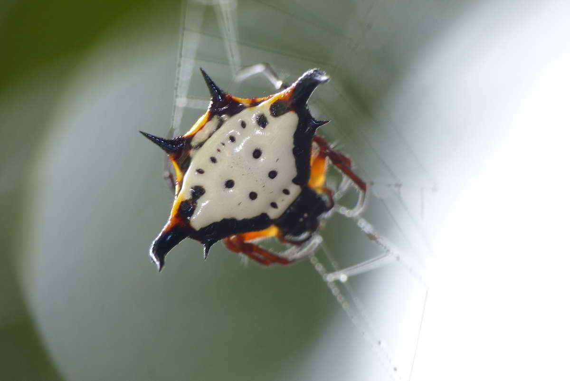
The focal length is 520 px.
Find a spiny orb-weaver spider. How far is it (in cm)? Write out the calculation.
Location: (251, 174)
Edges: (153, 260), (327, 80)
Apparent size = sqrt((327 - 153)**2 + (260 - 80)**2) = 250 px
Real size ~ 1.1 cm
Depth = focal length * real size / apparent size = 520 * 1.1 / 250 = 2.3 cm
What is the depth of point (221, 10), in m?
0.034
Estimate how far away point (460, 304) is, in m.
0.026
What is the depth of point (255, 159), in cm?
2.4
